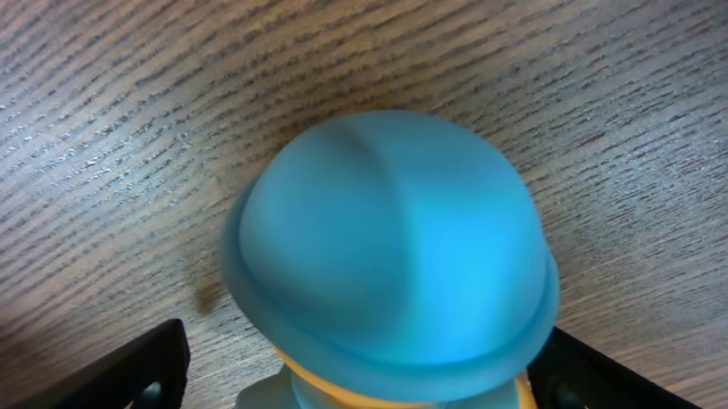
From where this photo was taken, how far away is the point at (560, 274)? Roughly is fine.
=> 100 mm
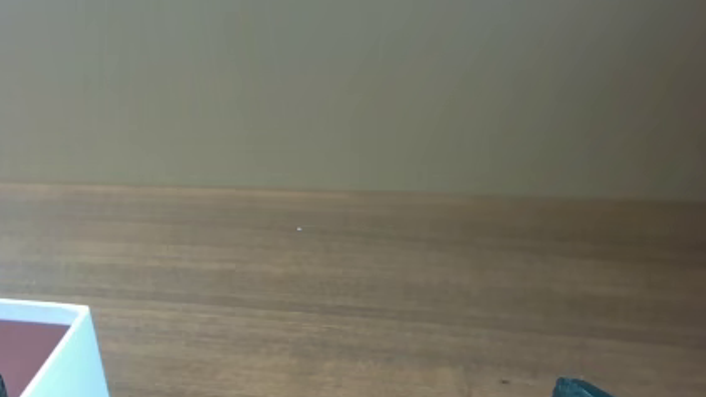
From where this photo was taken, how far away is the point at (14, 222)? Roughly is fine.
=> 539 mm
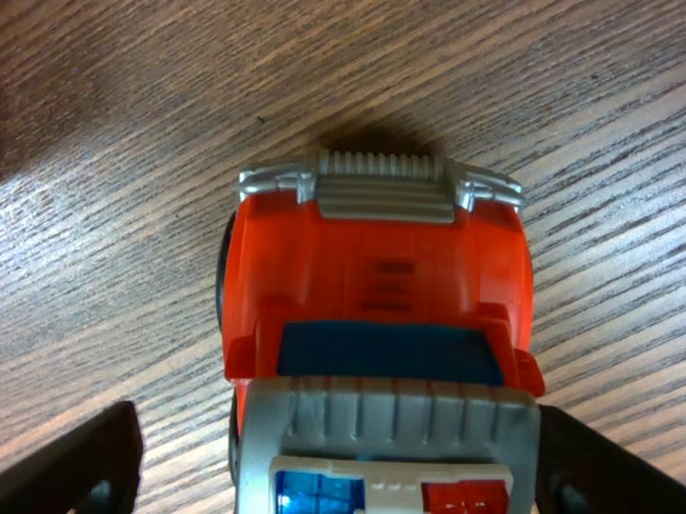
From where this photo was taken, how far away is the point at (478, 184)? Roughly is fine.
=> 83 mm
